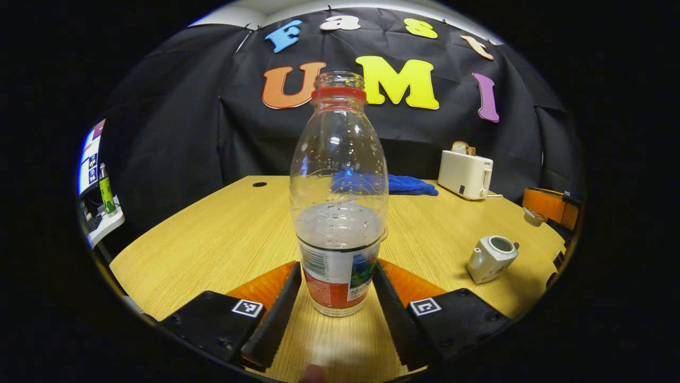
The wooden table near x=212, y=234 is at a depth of 9.7 in.
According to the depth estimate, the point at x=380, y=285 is 4.4 in from the camera.
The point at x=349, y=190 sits 3.4 in from the camera.
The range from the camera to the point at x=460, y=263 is 7.4 in.
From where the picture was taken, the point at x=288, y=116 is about 24.0 in away.
